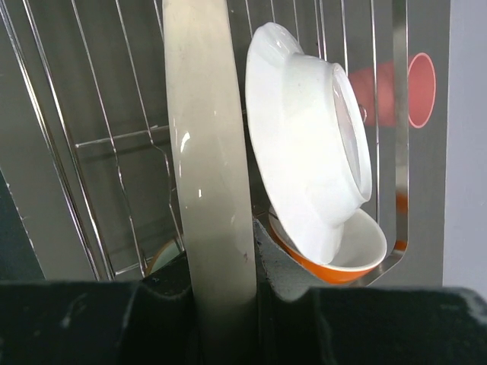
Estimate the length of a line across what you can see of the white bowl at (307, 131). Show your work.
True size ≈ 19.8 cm
Edges: (278, 25), (338, 248)
Apparent size = √((338 − 278)² + (248 − 25)²) = 231 px
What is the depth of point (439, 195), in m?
0.625
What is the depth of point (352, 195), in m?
0.226
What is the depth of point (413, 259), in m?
0.600
